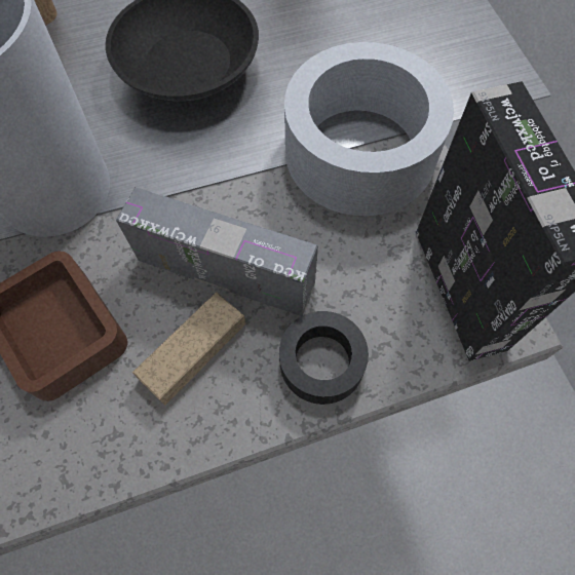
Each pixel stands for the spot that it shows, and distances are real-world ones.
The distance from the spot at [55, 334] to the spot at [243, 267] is 12.4 cm.
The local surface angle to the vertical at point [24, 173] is 2 degrees.
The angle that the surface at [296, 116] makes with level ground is 0 degrees.
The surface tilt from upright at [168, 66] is 90 degrees.
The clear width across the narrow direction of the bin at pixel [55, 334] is 4.8 cm.
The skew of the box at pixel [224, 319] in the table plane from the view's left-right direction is 48 degrees.
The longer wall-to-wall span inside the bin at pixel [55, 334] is 6.1 cm.
